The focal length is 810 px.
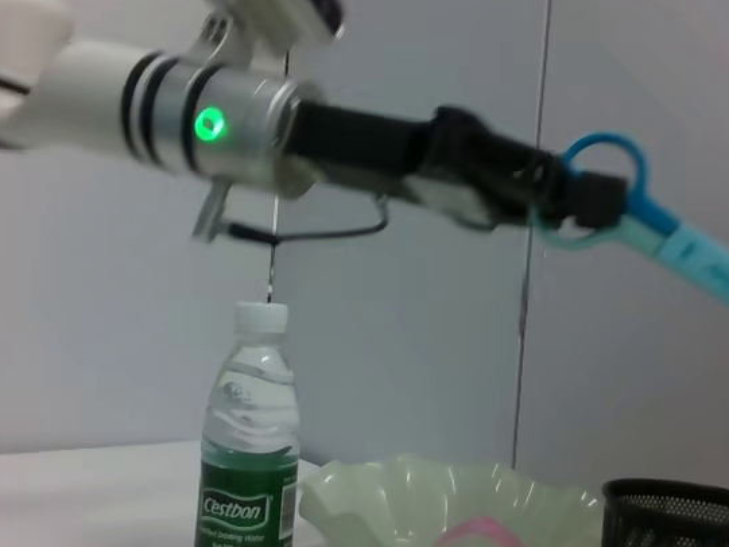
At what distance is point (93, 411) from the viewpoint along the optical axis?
0.868 m

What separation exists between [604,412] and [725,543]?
246mm

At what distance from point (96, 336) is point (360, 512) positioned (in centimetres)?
40.7

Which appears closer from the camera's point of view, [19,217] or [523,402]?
[523,402]

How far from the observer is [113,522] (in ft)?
2.041

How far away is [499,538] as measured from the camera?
1.622 ft

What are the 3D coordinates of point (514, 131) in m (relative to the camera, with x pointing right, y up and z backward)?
(0.125, 0.119, -0.686)

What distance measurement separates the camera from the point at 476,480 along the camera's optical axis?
0.640m

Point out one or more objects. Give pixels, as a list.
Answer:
- scissors (664, 232)

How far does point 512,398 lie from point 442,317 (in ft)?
0.352

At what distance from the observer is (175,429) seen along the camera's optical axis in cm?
92.4

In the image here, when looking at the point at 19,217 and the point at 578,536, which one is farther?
the point at 19,217

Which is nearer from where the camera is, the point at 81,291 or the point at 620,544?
the point at 620,544

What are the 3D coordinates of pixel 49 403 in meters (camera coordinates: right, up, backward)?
(-0.325, -0.134, -0.840)

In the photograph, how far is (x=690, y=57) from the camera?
1.844ft

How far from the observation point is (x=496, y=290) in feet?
2.263

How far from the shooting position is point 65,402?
85.0 cm

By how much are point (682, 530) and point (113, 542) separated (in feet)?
1.280
